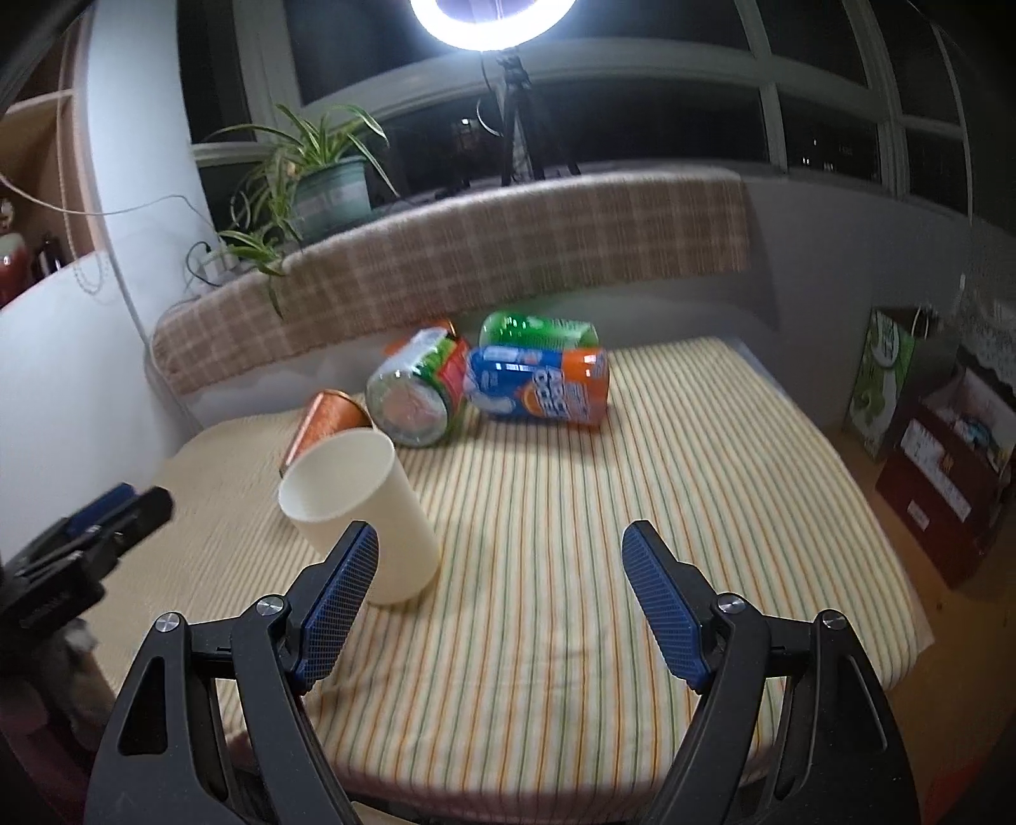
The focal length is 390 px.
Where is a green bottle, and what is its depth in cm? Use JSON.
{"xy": [502, 327], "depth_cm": 39.3}
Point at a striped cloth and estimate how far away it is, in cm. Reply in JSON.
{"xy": [516, 694], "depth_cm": 16.6}
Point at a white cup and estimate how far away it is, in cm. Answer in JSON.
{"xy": [350, 476], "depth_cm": 23.0}
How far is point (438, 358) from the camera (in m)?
0.34
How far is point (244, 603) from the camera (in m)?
0.24
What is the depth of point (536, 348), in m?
0.34
